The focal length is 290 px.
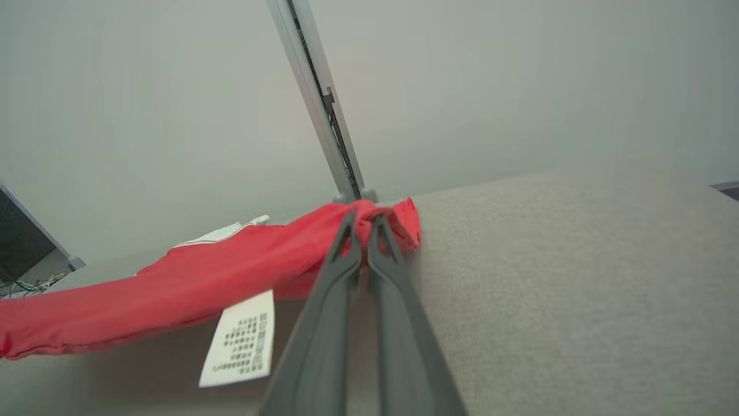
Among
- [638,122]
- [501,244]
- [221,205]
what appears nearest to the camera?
[501,244]

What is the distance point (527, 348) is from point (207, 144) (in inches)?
29.85

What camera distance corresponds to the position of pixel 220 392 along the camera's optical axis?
222mm

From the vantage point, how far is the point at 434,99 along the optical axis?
61.7cm

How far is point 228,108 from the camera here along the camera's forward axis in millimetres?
651

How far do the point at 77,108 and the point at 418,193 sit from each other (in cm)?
88.0

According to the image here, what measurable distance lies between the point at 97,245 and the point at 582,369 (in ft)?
4.133

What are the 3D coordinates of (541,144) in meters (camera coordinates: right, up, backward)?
(0.398, 0.136, -0.645)

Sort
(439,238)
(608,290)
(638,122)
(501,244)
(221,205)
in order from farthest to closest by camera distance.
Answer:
(221,205)
(638,122)
(439,238)
(501,244)
(608,290)

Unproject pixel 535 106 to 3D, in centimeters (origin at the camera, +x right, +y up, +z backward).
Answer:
(36.2, 21.1, -60.5)

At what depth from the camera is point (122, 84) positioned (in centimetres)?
63.5

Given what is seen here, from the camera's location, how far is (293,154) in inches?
27.58

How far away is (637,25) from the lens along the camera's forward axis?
512 millimetres

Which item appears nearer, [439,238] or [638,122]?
[439,238]

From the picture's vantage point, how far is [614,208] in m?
0.288

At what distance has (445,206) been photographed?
373 millimetres

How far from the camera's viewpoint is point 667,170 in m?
0.321

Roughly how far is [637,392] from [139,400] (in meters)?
0.372

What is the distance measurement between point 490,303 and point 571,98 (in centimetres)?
57.5

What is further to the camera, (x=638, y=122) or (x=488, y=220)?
(x=638, y=122)

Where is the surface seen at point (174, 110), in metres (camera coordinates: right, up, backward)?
(-0.456, 0.222, -0.661)

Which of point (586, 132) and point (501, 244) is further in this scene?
point (586, 132)

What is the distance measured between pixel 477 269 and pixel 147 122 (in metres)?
0.808
